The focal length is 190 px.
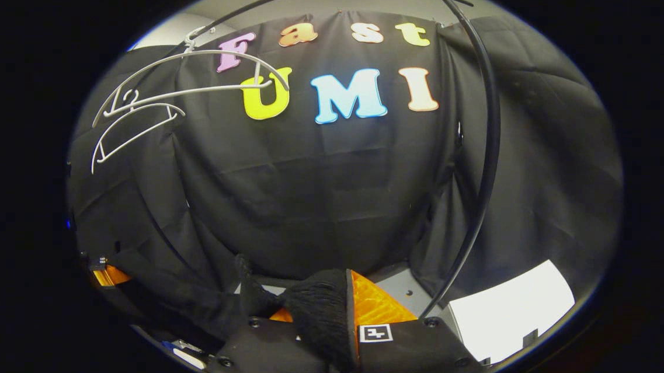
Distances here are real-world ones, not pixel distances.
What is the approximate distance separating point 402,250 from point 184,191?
1509 millimetres

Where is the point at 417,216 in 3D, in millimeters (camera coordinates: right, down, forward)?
(501, 197, 1012)

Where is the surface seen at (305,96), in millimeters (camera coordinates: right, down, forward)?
(-138, -517, 840)

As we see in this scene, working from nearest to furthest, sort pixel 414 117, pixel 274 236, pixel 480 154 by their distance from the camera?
pixel 480 154, pixel 414 117, pixel 274 236

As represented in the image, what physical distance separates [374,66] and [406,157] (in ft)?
1.873

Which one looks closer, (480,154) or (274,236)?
(480,154)

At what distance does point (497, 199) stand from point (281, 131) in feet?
3.553

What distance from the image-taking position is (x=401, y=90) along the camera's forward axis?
2.543 ft

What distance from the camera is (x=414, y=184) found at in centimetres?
90.8

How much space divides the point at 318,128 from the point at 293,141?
14.4 cm

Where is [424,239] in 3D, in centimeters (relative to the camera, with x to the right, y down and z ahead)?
(58.5, 37.8, 105.0)

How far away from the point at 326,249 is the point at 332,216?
0.234 meters

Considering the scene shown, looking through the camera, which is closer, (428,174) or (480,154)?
(480,154)

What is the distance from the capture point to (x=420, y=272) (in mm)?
1020

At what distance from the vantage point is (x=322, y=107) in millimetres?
846

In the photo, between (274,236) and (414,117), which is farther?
(274,236)

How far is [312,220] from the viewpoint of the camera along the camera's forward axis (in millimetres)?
965

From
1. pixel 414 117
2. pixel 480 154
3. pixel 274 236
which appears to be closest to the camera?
pixel 480 154

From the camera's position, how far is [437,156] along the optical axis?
868 mm

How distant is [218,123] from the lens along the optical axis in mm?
902

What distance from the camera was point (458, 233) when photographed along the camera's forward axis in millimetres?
827

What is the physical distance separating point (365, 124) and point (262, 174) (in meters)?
0.592

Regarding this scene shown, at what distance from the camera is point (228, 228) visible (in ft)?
3.255
